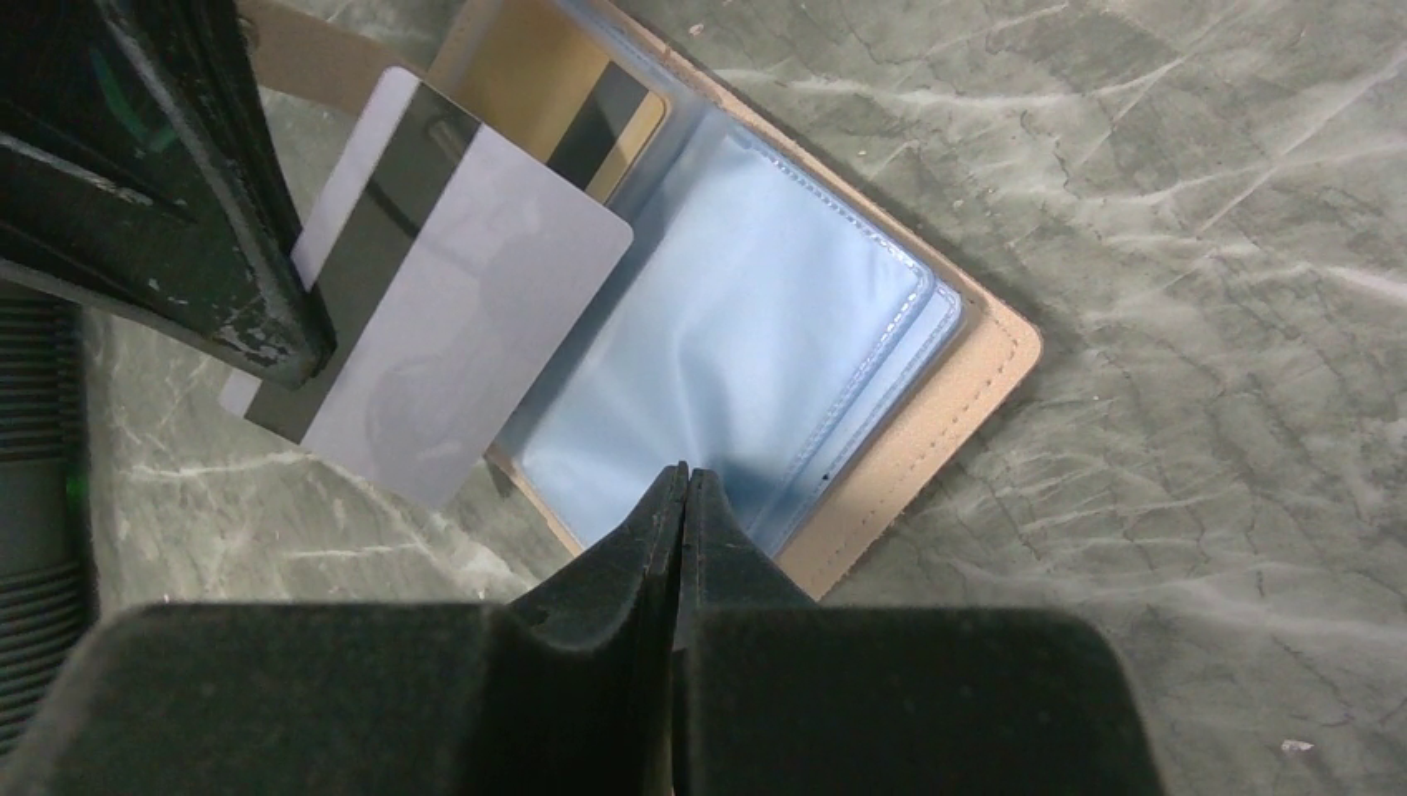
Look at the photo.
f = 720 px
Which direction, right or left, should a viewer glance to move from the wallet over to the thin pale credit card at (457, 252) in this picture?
Left.
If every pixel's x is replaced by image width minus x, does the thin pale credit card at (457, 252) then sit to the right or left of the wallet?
Right.
